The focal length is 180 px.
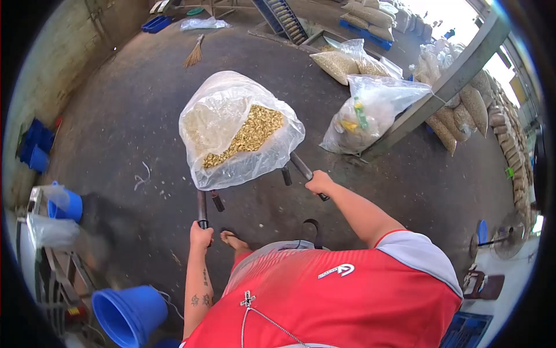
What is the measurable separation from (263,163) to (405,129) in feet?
3.75

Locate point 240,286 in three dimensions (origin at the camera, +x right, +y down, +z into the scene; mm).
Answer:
(-65, 208, 270)

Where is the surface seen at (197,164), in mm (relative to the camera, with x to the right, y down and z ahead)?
(-348, -34, 738)

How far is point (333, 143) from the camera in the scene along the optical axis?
5.439ft

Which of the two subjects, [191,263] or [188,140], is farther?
[188,140]

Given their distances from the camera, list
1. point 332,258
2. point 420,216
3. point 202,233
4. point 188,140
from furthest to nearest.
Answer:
point 420,216
point 188,140
point 202,233
point 332,258

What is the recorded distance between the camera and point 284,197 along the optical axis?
5.159 feet

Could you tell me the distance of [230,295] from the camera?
25.8cm

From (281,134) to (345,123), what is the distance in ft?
2.29

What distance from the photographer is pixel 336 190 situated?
52.7 centimetres

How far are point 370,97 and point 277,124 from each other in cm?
71.4

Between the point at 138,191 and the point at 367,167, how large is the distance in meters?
2.44

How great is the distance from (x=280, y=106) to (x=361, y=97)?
0.78m

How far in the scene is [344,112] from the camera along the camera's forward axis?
115.6 centimetres

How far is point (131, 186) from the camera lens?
147.7 centimetres

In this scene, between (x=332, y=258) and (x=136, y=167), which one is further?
(x=136, y=167)

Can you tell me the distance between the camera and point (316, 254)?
257 mm

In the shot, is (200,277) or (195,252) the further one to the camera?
(195,252)

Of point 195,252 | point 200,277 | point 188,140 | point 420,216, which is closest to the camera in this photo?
point 200,277

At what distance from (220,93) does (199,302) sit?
25.84 inches

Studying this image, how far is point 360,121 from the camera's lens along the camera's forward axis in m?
1.05

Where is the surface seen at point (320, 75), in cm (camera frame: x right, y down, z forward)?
(57.6, -125.1, 203.7)

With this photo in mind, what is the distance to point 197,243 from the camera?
471mm
